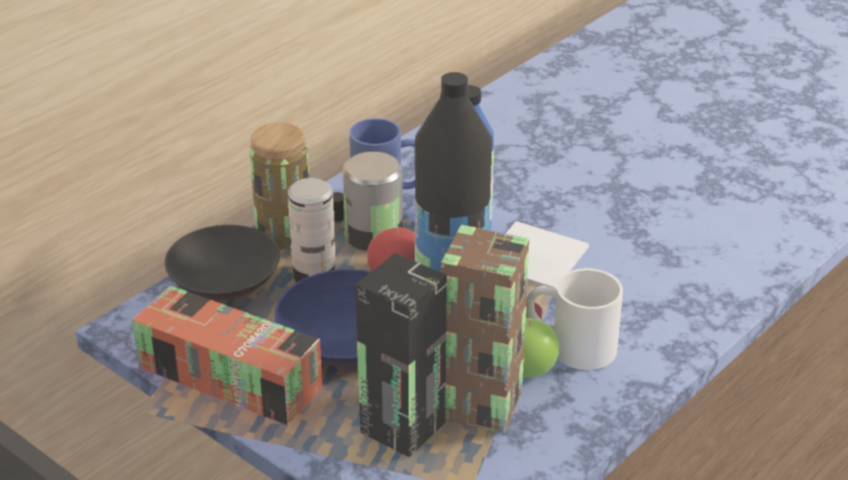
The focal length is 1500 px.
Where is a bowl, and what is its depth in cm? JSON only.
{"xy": [222, 261], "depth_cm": 189.2}
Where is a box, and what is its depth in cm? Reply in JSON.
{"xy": [401, 353], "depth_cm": 153.4}
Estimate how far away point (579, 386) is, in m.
1.71
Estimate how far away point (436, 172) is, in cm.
167.6
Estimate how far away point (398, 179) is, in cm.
186.7
